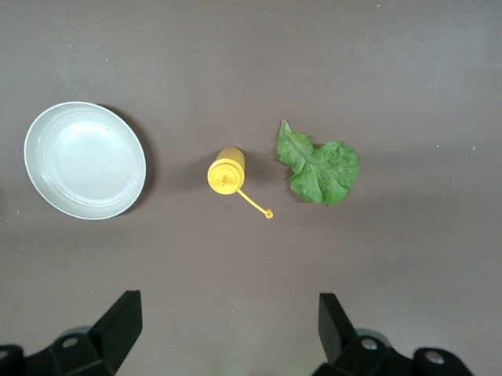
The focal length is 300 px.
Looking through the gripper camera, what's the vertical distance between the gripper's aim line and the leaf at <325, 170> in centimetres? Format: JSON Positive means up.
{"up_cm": 5.0}
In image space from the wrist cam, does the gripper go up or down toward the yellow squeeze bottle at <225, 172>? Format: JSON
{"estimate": "up"}
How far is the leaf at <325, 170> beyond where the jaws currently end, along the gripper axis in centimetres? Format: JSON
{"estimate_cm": 36.6}
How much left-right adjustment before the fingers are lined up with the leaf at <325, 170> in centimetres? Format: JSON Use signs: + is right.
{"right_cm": 13.9}
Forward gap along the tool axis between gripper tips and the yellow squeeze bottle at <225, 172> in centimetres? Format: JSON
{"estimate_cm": 22.3}
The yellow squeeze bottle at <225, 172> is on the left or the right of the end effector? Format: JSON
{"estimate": "left"}
